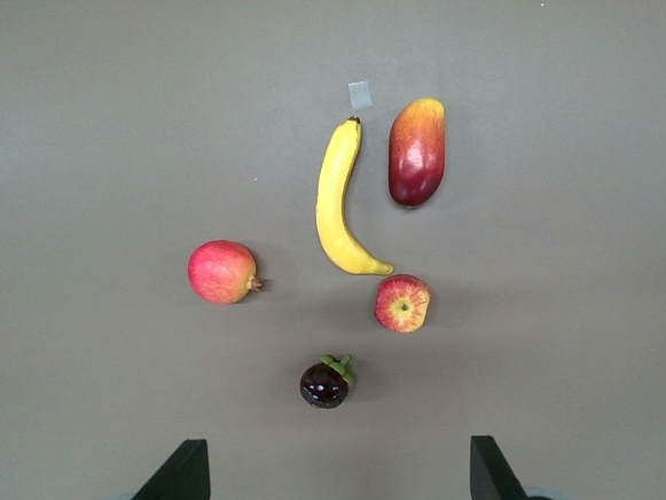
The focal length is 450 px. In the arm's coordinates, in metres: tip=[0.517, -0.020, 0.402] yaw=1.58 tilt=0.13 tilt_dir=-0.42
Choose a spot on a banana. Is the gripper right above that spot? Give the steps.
Banana: at (336, 206)
Where the gripper would land: (378, 266)
Gap right in the picture: about -0.047 m
Gap up in the picture: about 0.073 m
Picture right, in the arm's axes = (cos(yaw), sin(yaw)) = (cos(1.58), sin(1.58)) = (-0.009, 1.000)
Picture up, in the arm's axes = (-sin(yaw), cos(yaw)) = (-1.000, -0.009)
Move = gap right * picture right + gap up * picture up = -0.047 * (-0.009, 1.000) + 0.073 * (-1.000, -0.009) = (-0.073, -0.048) m
Target = tip + move = (0.517, -0.020) + (-0.073, -0.048) = (0.444, -0.068) m
Distance to move = sqrt((-0.073)^2 + (-0.048)^2) = 0.087 m
Lined up (within 0.02 m)? 0.087 >= 0.02, so no
